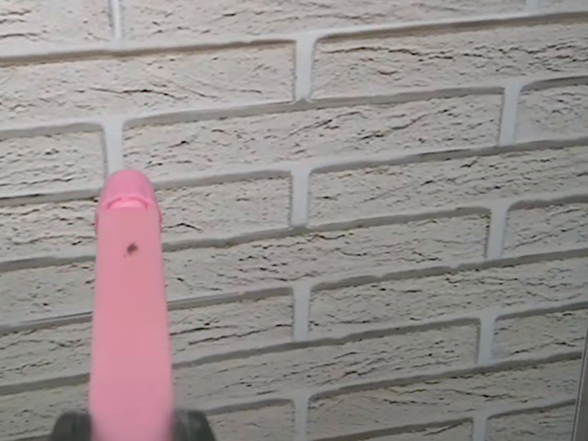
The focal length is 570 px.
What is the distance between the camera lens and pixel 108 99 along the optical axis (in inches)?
14.92

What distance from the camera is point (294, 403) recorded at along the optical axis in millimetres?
527

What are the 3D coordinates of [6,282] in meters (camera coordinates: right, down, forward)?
(-0.209, 0.045, 0.392)

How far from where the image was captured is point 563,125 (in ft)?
1.781

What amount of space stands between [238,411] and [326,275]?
0.424ft

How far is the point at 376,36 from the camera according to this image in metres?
0.446

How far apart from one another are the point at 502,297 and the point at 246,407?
0.241m

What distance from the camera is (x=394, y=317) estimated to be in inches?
21.25

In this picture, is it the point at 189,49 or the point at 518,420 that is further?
the point at 518,420

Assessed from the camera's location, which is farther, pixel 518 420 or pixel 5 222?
pixel 518 420

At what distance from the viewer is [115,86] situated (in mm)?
378

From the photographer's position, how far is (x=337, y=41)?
43.5 cm

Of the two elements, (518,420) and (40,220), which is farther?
(518,420)

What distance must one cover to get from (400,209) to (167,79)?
0.220m

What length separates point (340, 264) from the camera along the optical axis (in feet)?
1.645

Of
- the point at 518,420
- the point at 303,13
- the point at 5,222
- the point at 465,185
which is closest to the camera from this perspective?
the point at 5,222

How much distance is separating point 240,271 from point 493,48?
0.256m

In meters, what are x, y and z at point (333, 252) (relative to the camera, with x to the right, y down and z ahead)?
(0.027, 0.022, 0.495)

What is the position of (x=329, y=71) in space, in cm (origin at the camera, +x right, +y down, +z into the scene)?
(2.4, -10.5, 44.1)

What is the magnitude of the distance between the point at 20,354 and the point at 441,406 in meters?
0.373

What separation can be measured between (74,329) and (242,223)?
0.150 metres

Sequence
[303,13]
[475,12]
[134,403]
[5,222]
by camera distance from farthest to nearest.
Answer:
[475,12] > [303,13] > [5,222] > [134,403]

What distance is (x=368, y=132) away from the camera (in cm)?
47.2
